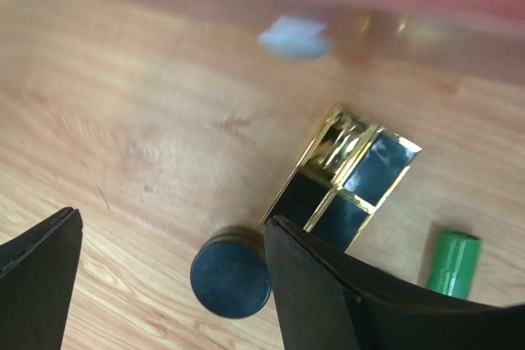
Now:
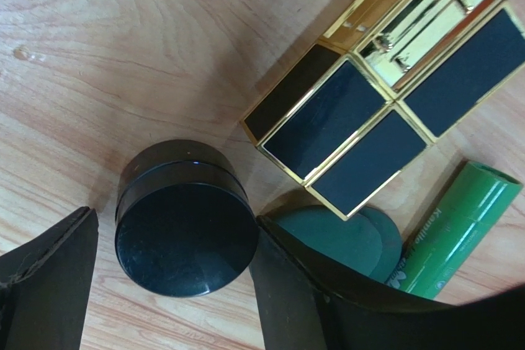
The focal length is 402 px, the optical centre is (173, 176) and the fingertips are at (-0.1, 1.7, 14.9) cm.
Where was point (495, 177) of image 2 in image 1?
[457, 236]
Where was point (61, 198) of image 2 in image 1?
[170, 266]
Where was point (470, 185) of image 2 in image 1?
[441, 245]
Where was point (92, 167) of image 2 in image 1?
[185, 246]
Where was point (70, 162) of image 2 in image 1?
[173, 244]
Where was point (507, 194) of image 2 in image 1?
[470, 249]
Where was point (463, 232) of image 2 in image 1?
[447, 282]
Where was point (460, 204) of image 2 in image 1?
[440, 261]
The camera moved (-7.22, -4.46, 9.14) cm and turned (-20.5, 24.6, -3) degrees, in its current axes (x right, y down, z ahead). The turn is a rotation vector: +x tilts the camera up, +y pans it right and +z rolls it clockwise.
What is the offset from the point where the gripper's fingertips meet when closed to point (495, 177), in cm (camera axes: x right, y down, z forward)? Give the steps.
Same point in image 1: (457, 236)
Lens distortion: small
With the camera's turn undone = (457, 236) rotated by (20.5, -24.6, 3) degrees = (249, 99)
Shift in x = 249 - 495 = -246 px
Pixels from centre = 249 - 173 = 76 px
Depth = (focal length * move right - pixels from centre * move ahead) / shift = (402 * (-7.22) - 76 * 9.14) / (-246) = (-2902.44 - 694.64) / (-246) = -3597.08 / (-246) = 14.6 cm
Right of the camera ≈ 11.9 cm
Down from the camera ≈ 0.0 cm
Offset = (right, down, depth) - fingertips = (11.9, 0.0, 14.6) - (-0.1, 1.7, 14.9) = (12.0, -1.7, -0.3) cm
Would the fingertips close on that exact spot? no
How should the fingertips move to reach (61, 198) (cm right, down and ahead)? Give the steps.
Same point in image 1: (170, 266)
Lens distortion: small
With the camera's turn undone = (170, 266) rotated by (20.5, -24.6, 3) degrees = (-16, 115)
Shift in y = 115 - 198 = -83 px
Pixels from centre = 115 - 176 = -61 px
Depth = (focal length * move down - pixels from centre * move ahead) / shift = (402 * (-4.46) - (-61) * 9.14) / (-83) = (-1792.92 - (-557.54)) / (-83) = -1235.38 / (-83) = 14.9 cm
Right of the camera = (x - centre x) * depth / focal length = (61 - 173) * 14.9 / 402 = -4.2 cm
Down from the camera = (y - centre y) * depth / focal length = (198 - 176) * 14.9 / 402 = 0.8 cm
Offset = (right, down, depth) - fingertips = (-4.2, 0.8, 14.9) - (-0.1, 1.7, 14.9) = (-4.1, -0.9, 0.0) cm
Would the fingertips close on that exact spot? maybe
